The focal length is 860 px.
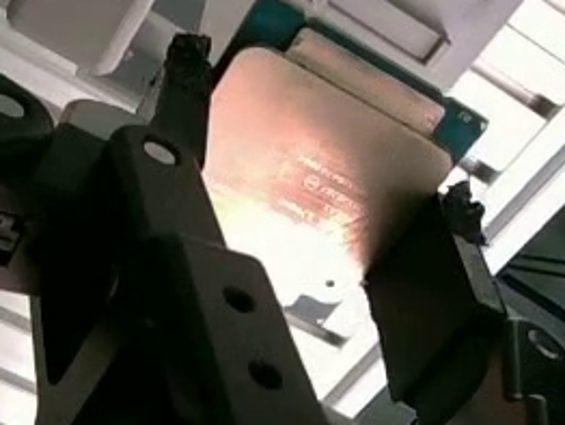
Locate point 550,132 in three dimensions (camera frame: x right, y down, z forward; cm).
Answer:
(12.0, -3.6, 38.8)

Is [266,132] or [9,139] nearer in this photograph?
[9,139]

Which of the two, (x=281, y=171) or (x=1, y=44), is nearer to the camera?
(x=281, y=171)

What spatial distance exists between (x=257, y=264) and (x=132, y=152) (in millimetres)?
23

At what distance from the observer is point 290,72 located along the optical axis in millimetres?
138

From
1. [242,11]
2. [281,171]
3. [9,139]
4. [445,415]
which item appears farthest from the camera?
[242,11]

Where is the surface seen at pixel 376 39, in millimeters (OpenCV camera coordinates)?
(37, -68, 342)

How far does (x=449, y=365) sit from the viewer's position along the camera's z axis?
0.416 feet

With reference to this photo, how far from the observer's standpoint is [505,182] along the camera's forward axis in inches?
15.79

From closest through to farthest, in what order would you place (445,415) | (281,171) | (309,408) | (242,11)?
(309,408)
(445,415)
(281,171)
(242,11)

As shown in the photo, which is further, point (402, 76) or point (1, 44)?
point (1, 44)

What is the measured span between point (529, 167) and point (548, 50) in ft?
0.183

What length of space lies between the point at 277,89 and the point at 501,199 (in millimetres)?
286

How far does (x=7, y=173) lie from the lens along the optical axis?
101 millimetres

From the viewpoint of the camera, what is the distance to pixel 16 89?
0.108m

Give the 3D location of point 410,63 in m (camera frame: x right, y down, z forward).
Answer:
(0.051, -0.060, 0.347)

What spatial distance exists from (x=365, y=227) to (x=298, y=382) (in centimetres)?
7.4

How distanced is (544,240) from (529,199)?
1.116 metres

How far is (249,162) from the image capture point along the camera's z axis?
143 millimetres

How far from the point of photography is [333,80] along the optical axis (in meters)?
0.142

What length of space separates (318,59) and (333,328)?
1.057 ft

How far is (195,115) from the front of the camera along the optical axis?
12.6 cm

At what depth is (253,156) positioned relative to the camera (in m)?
0.143
